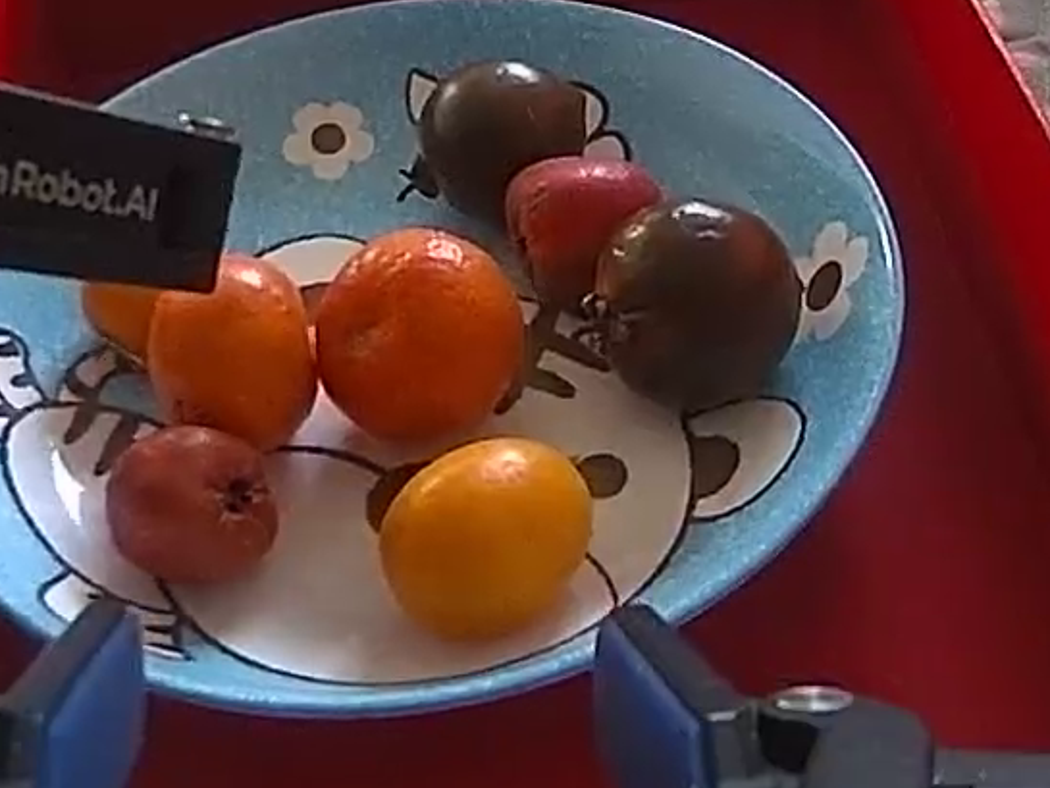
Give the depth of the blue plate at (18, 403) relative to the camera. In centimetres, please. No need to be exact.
30 cm.
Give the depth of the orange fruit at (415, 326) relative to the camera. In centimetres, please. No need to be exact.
27 cm.
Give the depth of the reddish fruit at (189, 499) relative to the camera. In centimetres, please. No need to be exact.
25 cm.
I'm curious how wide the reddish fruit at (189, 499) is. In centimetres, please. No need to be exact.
3 cm.
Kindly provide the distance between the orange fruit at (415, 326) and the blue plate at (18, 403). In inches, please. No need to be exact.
4 in.
